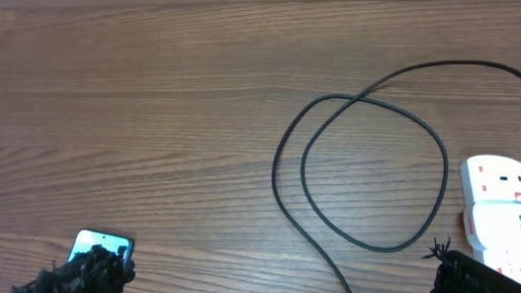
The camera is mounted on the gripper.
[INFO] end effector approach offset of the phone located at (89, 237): 0.25 m.
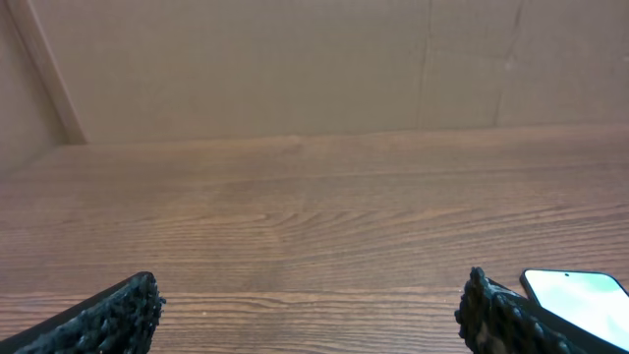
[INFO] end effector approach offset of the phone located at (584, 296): 0.12 m.
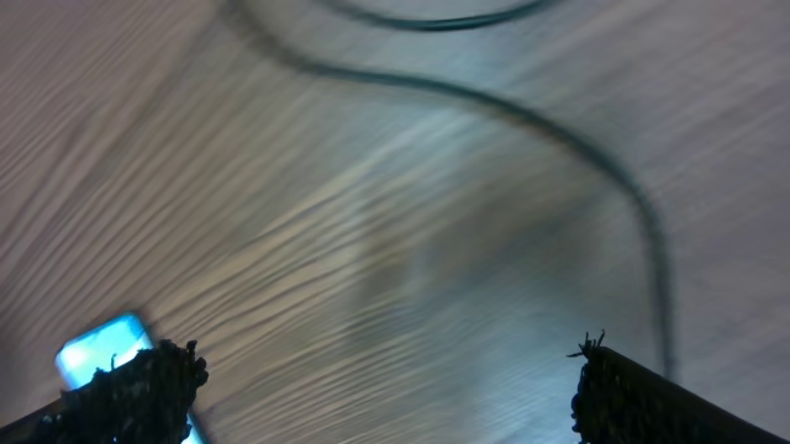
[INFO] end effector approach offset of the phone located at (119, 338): 0.12 m.
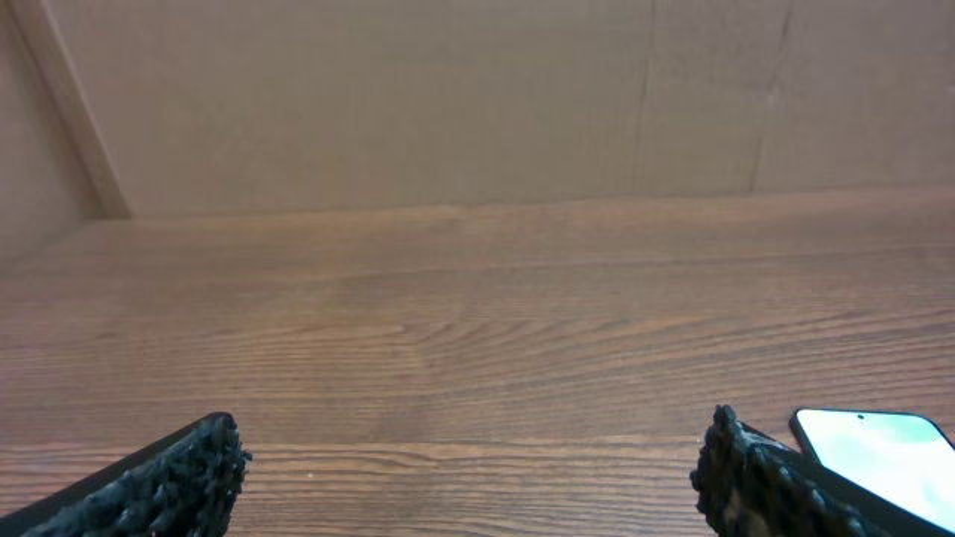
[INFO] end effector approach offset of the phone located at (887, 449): 0.12 m.
